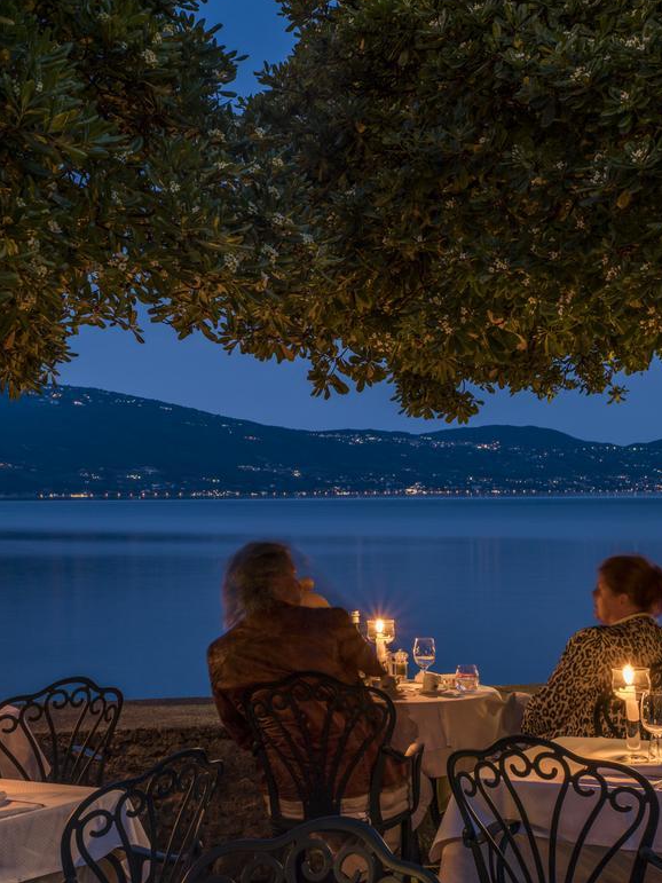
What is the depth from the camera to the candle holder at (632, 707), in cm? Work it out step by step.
Opposite edges: (629, 664), (629, 761)
Physical size parallel to the image plane ≈ 36.4 cm
Apparent size = 761 - 664 = 97 px
Focal length ≈ 1360 px
Depth = focal length × physical size / apparent size = 1360 × 36.4 / 97 = 510.4 cm
